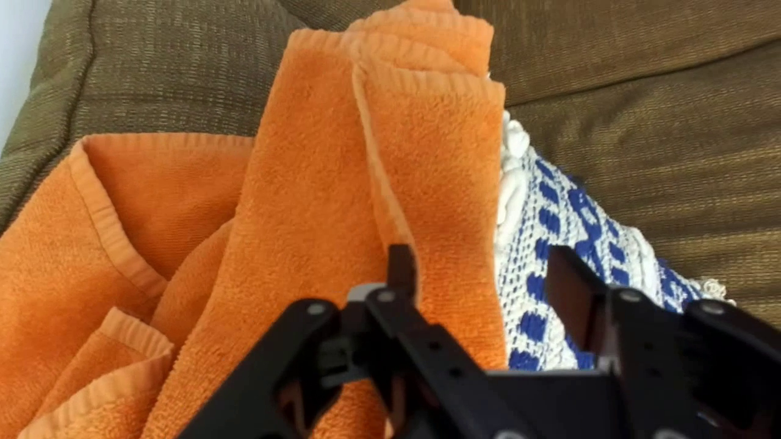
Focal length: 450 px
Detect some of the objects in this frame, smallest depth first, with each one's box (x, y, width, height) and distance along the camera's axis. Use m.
1. blue and white cloth: [494, 112, 230, 259], 0.268 m
2. brown couch: [0, 0, 781, 327], 0.549 m

